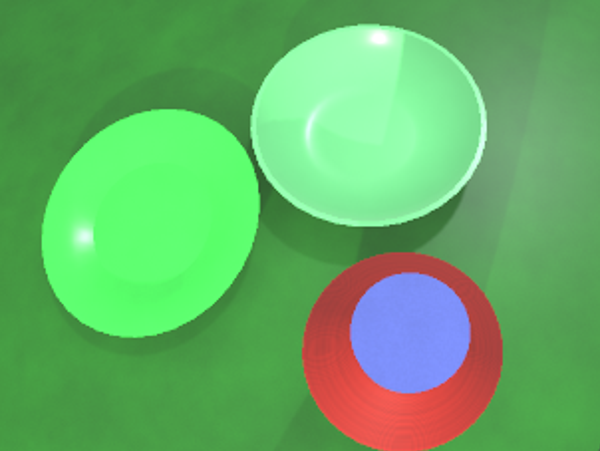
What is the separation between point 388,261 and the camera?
180 mm

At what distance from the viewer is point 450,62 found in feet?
1.00

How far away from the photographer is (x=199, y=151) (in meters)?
0.33

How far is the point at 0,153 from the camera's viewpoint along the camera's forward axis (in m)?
0.37

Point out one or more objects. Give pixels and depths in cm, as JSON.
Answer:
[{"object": "bowl", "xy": [368, 126], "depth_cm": 32.2}, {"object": "plate", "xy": [150, 223], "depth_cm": 32.4}, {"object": "bottle", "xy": [402, 352], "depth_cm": 13.0}]

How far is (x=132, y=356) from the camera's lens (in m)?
0.30

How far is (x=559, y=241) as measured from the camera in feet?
0.94

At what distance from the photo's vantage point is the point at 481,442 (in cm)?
26.0
